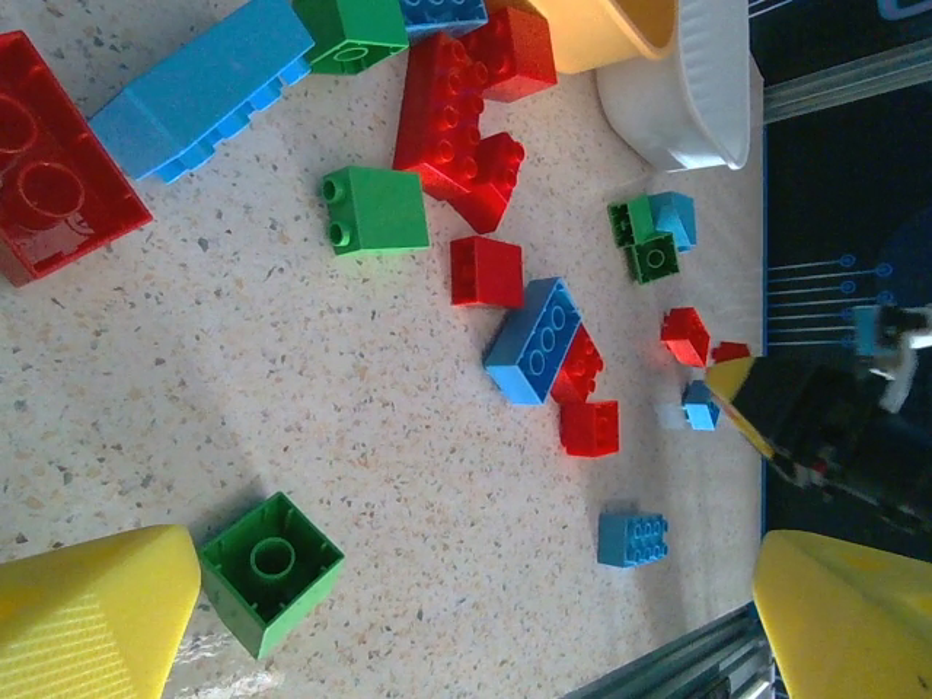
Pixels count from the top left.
If the green lego at <270, 571> were pushed directly away from the light blue lego at <632, 535>, would it move to the right or left in the image?
(A) left (B) right
A
Is it accurate to tell a viewer of this photo that the light blue lego at <632, 535> sits on the right side of the green lego at <270, 571>?
(A) no (B) yes
B
Stretching a string straight from the camera to each, which of the green lego at <270, 571> or the light blue lego at <632, 535> needs more string?
(A) the green lego (B) the light blue lego
B
If this were one lens of a stereo pair, which would show the smaller disparity between left and right images: the light blue lego at <632, 535> or the green lego at <270, 571>?
(A) the green lego (B) the light blue lego
B
